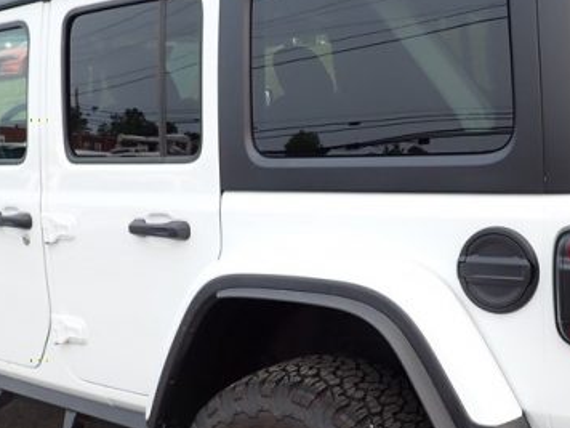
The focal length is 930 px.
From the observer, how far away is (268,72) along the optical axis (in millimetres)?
2603

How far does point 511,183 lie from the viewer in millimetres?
2052

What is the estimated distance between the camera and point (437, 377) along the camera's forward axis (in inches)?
81.2

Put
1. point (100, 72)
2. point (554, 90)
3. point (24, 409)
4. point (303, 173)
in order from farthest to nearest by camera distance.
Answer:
point (24, 409), point (100, 72), point (303, 173), point (554, 90)

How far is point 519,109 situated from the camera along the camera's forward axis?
2.06 metres

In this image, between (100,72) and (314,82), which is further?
(100,72)

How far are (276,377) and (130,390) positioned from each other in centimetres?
77

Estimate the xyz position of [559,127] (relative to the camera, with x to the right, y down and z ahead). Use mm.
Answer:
(592, -186, 1991)

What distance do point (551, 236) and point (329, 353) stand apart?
0.92 m

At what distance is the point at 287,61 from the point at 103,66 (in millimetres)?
811

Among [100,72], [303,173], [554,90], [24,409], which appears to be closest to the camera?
[554,90]

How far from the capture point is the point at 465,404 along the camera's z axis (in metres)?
2.04

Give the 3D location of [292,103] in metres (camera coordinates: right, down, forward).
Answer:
(0.02, -0.30, 2.55)

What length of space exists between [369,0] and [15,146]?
1600 millimetres

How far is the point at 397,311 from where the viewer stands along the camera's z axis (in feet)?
6.96

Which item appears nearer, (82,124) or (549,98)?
(549,98)

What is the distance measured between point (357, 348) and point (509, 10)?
109 cm

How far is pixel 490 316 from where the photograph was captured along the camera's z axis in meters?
2.10

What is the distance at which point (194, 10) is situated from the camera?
2.78 m

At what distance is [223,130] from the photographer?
266 centimetres

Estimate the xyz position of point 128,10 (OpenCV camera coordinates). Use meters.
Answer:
(-0.48, -0.63, 3.02)

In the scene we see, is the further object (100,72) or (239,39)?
(100,72)

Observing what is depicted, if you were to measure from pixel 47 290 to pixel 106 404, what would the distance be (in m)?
0.45
